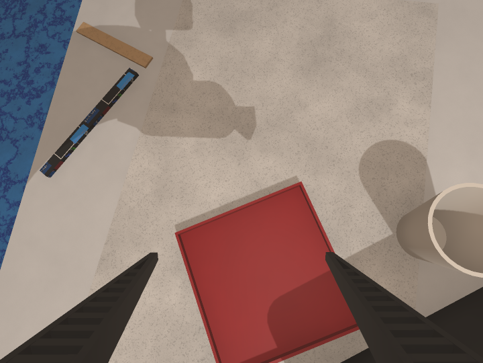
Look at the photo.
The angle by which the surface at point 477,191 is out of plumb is 8 deg.
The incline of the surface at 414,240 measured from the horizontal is 83 deg.
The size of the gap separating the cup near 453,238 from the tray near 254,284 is 0.063 metres.
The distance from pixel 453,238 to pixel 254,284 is 0.194 metres.
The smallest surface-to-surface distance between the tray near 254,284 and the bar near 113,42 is 0.216 metres.
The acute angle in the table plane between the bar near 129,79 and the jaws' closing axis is 53 deg.
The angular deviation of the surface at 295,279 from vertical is 90 deg.
